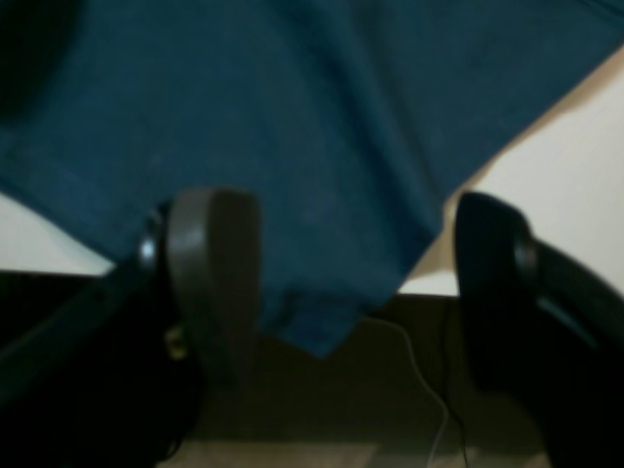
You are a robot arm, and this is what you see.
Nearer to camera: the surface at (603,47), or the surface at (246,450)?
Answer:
surface at (603,47)
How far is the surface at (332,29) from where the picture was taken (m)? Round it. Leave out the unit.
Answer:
0.17
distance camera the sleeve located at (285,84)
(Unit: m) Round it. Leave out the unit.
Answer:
0.18
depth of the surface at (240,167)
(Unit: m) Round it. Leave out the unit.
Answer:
0.18
